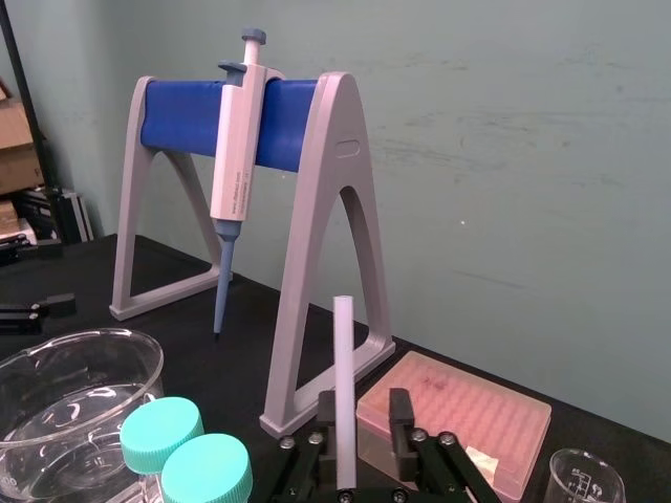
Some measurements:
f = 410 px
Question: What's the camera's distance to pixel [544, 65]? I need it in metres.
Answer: Roughly 0.534 m from the viewpoint.

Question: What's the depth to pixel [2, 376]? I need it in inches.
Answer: Somewhere near 8.9 in.

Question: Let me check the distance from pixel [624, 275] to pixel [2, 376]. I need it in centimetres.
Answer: Approximately 66.0 cm.

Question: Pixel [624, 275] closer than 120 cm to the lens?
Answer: yes

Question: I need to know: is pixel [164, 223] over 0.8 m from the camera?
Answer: yes

